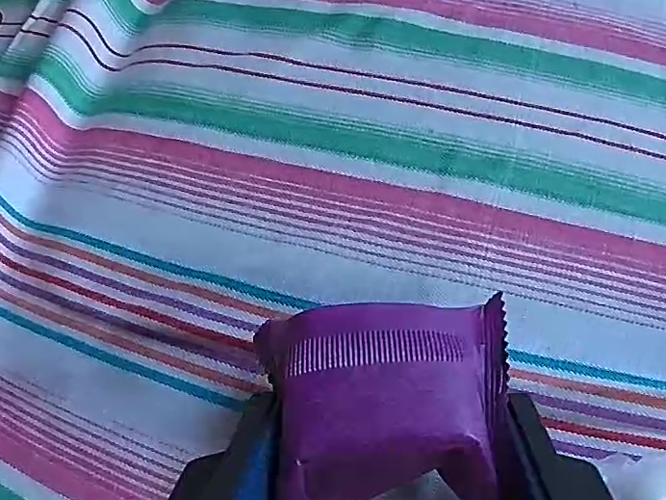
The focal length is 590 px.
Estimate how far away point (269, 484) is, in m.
0.10
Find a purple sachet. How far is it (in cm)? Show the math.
Pixel: (389, 394)
Edges: (281, 430), (507, 414)
Apparent span = √((507 − 281)² + (430 − 414)²) = 227 px
Physical span ≈ 4.2 cm
Depth = focal length × physical span / apparent span = 590 × 4.2 / 227 = 10.9 cm
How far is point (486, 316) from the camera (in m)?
0.12
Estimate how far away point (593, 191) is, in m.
0.16
